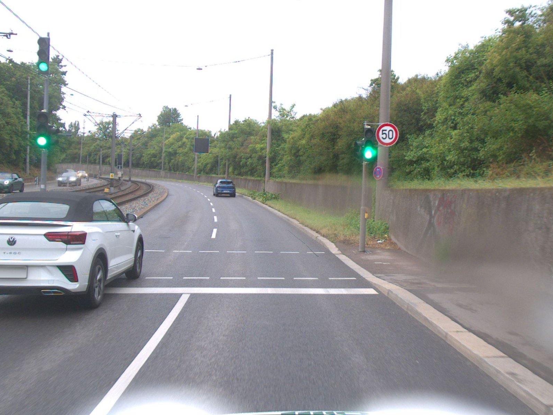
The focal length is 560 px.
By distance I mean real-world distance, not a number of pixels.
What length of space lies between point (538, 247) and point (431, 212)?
515cm

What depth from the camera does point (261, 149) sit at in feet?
162

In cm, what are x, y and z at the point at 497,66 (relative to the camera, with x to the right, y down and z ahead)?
(522, -317, 1298)

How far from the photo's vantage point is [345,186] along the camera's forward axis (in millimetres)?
23040

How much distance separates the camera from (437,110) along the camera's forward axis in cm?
1753

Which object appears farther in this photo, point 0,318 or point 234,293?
point 234,293

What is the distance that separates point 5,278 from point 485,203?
26.2 ft

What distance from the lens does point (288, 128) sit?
47580 mm

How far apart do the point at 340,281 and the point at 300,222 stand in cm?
1284

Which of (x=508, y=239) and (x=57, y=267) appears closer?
(x=57, y=267)

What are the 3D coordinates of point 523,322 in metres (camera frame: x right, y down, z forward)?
(2.88, 1.28, 6.42)

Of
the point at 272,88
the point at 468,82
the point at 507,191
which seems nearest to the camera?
the point at 507,191

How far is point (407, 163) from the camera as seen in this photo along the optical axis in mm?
20001

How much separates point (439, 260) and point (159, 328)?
7768mm

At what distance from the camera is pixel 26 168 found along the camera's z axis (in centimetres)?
7196

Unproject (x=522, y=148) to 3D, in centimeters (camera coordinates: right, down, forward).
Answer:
(550, -126, 1232)

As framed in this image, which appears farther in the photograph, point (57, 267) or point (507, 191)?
point (507, 191)

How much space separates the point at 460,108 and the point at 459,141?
0.80 m

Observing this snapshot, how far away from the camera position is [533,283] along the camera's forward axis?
823cm

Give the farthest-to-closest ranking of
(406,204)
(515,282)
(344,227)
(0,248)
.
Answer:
(344,227) → (406,204) → (515,282) → (0,248)

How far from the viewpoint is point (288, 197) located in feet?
118

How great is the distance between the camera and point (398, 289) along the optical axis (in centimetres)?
881

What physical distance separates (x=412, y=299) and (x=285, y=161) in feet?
123
